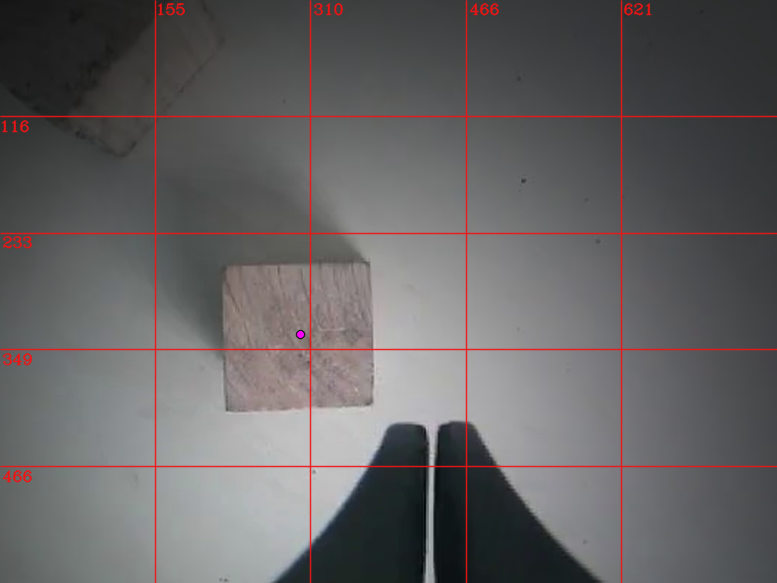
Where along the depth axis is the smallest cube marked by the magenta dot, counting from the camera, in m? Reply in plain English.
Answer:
It's about 0.19 m away.
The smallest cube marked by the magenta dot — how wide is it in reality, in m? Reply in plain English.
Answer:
That'd be about 0.04 m.
